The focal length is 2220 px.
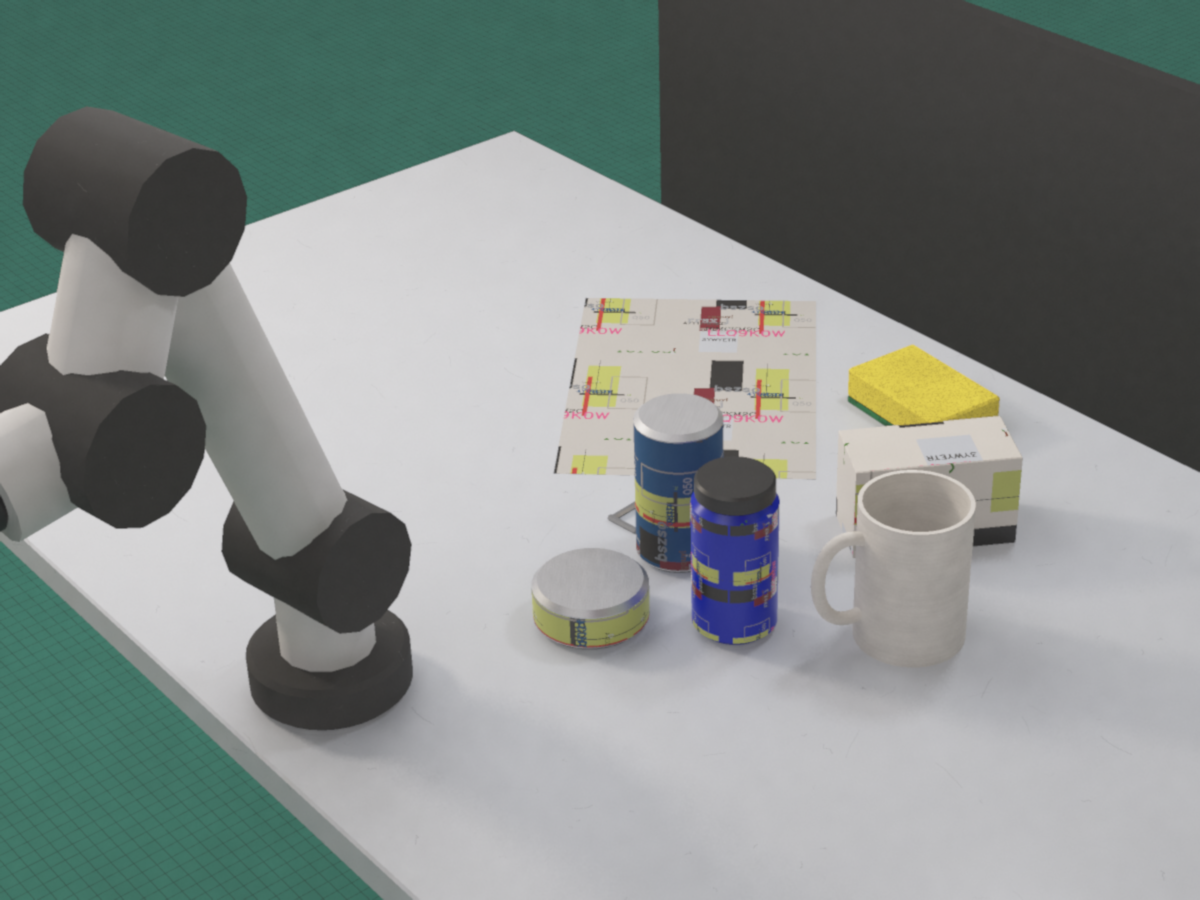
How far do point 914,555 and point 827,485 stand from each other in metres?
0.256

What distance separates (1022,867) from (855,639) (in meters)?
0.249

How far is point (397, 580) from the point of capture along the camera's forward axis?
4.929 ft

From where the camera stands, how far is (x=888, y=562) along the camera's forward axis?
4.976 ft

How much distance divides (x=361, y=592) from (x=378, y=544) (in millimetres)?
34

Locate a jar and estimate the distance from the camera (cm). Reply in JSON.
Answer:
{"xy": [734, 550], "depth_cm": 153.3}

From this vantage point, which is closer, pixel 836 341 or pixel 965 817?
pixel 965 817

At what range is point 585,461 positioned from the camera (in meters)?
1.796

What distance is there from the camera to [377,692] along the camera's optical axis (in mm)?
1511

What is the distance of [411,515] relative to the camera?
5.698 ft

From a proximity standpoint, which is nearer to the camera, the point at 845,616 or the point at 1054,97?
the point at 845,616

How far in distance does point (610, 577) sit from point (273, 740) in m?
0.268

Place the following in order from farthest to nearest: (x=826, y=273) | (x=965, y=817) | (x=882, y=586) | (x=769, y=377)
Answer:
(x=826, y=273) > (x=769, y=377) > (x=882, y=586) > (x=965, y=817)

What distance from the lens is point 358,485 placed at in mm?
1775

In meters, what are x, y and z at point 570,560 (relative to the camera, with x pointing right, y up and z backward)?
(-0.022, -0.081, -1.618)

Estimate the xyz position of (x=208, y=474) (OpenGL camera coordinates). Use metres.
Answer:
(-0.317, -0.020, -1.795)

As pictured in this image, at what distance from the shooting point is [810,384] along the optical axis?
1889 millimetres

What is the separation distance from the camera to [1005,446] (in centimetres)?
165.4
